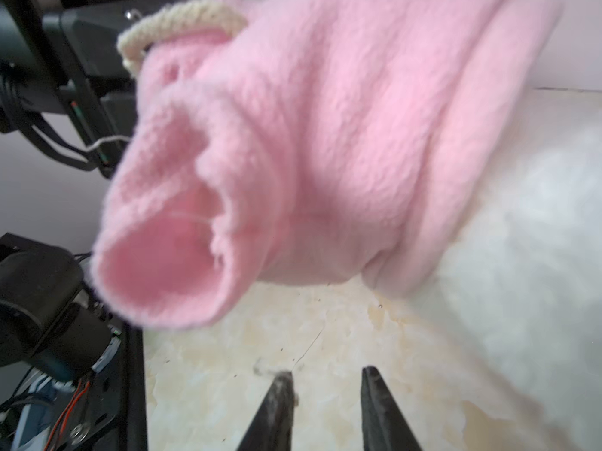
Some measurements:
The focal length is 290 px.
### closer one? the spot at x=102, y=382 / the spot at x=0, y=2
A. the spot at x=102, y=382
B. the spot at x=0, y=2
B.

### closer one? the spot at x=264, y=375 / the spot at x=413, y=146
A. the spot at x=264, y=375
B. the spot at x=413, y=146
B.

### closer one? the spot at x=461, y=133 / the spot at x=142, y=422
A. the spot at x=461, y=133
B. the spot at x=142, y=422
A.

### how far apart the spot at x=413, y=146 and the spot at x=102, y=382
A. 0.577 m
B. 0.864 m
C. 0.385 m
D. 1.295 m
C.

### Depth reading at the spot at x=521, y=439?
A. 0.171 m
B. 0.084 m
A.

